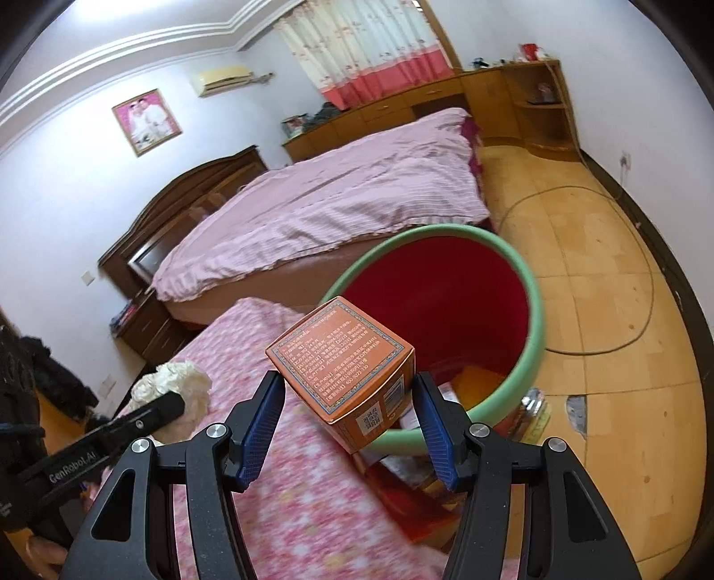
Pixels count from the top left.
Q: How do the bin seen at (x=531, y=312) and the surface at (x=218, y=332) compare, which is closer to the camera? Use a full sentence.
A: Between the bin seen at (x=531, y=312) and the surface at (x=218, y=332), the one that comes first in depth is the bin seen at (x=531, y=312).
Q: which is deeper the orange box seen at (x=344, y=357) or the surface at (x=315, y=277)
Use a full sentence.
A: Checking the orange box seen at (x=344, y=357) against the surface at (x=315, y=277), the farther from the camera turns out to be the surface at (x=315, y=277).
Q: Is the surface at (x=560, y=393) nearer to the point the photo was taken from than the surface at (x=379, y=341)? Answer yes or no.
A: no
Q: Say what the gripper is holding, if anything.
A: A small orange box
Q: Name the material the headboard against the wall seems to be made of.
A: Dark brown wood
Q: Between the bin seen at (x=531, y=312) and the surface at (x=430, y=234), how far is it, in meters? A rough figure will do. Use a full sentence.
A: Measured point to point, the surface at (x=430, y=234) and the bin seen at (x=531, y=312) are 0.15 m apart.
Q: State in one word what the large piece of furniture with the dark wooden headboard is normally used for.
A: Sleeping
